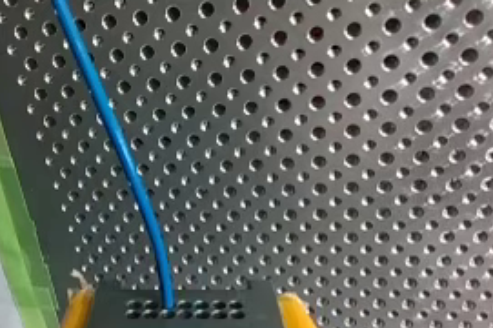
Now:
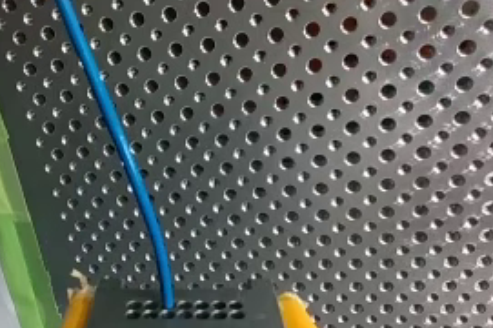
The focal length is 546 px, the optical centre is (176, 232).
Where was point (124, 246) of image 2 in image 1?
[111, 194]
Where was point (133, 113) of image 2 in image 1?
[120, 48]
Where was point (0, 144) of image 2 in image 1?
out of view
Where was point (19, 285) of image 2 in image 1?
[3, 234]
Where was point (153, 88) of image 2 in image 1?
[142, 20]
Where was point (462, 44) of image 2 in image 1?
out of view
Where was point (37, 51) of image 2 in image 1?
out of view
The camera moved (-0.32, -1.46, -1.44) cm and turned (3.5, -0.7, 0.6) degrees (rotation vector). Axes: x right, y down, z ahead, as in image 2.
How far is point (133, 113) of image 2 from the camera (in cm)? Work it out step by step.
Same point in image 1: (120, 48)
Lens distortion: small
With the camera's turn undone = (120, 48) rotated by (-3.5, 0.7, -0.6) degrees = (126, 85)
Disparity in y = 85 - 113 = -28 px
Pixels from centre = 85 - 232 = -147 px
Depth = (focal length × move down - pixels from centre × move ahead) / disparity = (546 × (-1.46) - (-147) × (-1.44)) / (-28) = (-797.16 - 211.68) / (-28) = -1008.84 / (-28) = 36.0 cm
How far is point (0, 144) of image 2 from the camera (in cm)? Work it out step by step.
Same point in image 1: out of view, so can't triangulate
Depth ≈ 39.9 cm
